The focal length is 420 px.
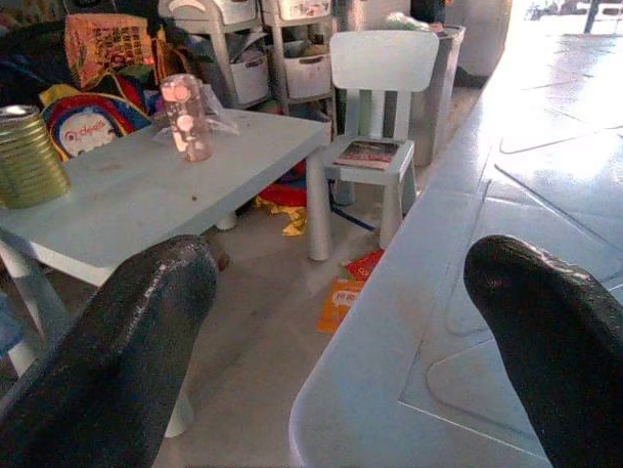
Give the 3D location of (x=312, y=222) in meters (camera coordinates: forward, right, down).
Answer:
(1.261, 0.003, -0.034)

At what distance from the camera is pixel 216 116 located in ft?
3.712

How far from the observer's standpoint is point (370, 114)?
139.6cm

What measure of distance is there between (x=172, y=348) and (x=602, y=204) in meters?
0.224

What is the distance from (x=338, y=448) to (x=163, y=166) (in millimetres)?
931

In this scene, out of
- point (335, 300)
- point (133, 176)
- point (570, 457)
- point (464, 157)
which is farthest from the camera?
point (335, 300)

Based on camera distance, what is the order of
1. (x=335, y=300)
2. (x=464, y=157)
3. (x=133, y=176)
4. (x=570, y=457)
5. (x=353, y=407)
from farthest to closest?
1. (x=335, y=300)
2. (x=133, y=176)
3. (x=464, y=157)
4. (x=353, y=407)
5. (x=570, y=457)

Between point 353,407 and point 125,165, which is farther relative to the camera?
point 125,165

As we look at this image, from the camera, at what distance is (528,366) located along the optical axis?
8.1cm

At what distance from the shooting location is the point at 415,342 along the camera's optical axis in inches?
5.60

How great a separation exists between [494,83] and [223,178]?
586 millimetres

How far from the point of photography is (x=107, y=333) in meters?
0.062

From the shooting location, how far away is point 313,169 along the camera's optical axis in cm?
114.8

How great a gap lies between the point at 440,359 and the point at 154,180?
0.858 m

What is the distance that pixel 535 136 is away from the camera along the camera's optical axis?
0.295 metres

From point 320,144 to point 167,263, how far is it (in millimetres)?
1026

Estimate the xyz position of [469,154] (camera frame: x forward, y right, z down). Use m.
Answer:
(0.272, 0.104, -0.053)

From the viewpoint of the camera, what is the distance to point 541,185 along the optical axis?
23.1cm

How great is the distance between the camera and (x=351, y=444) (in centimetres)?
11.3

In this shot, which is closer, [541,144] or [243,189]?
[541,144]

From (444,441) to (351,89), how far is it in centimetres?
139.9

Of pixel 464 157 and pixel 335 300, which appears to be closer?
pixel 464 157

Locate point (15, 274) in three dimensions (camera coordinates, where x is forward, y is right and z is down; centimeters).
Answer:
(91.3, -64.5, 8.9)
